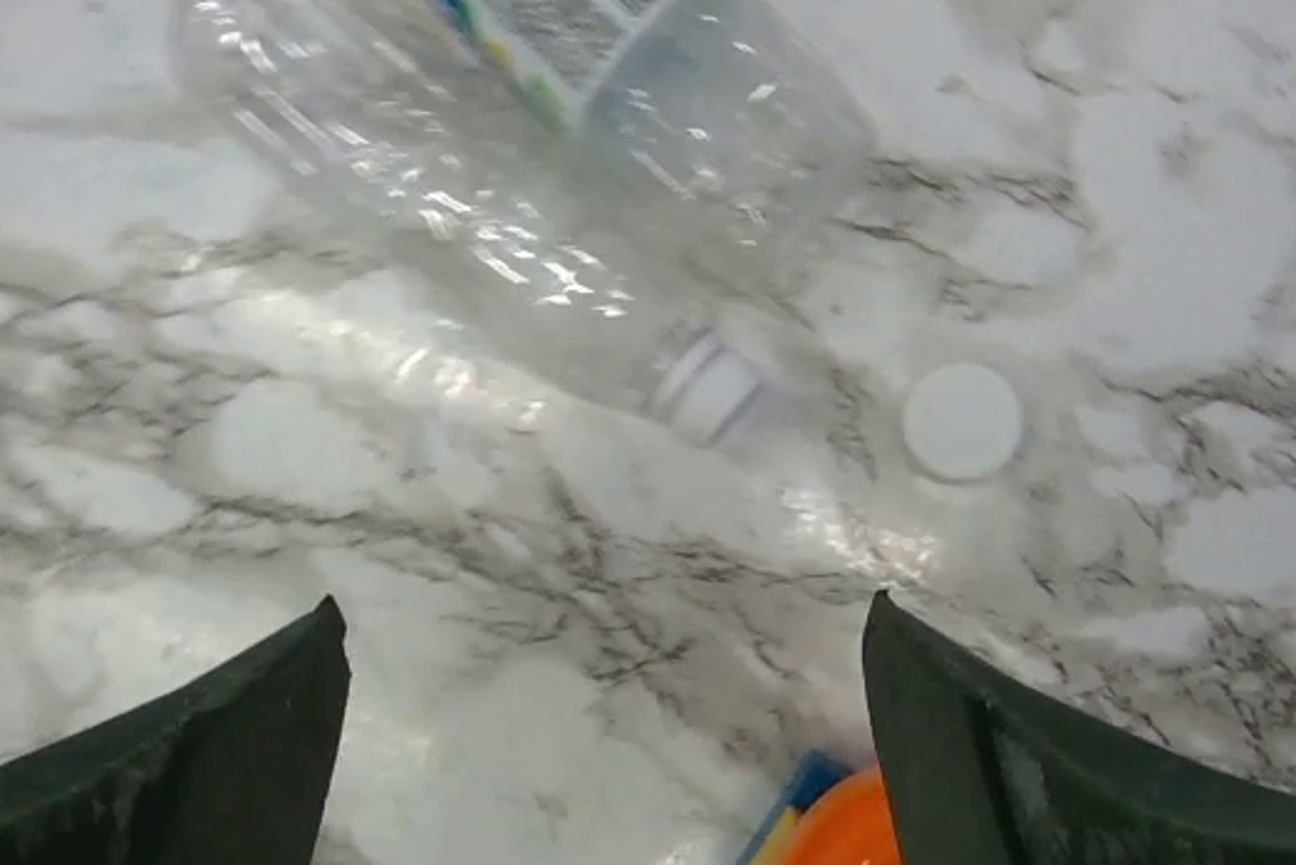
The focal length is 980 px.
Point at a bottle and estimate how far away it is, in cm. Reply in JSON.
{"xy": [392, 137], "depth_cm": 34.6}
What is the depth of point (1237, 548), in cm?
31.5
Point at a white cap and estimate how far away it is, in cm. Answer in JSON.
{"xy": [965, 410], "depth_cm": 31.4}
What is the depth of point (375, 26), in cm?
34.7
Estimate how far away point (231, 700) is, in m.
0.108
